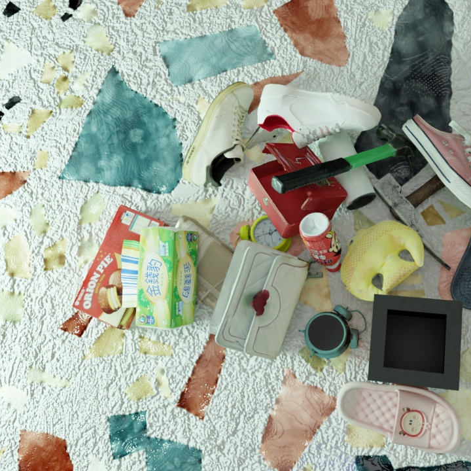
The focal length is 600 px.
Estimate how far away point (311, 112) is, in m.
1.101
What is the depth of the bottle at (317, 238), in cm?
113.0
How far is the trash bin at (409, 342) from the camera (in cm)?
103.8
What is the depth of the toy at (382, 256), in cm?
113.0
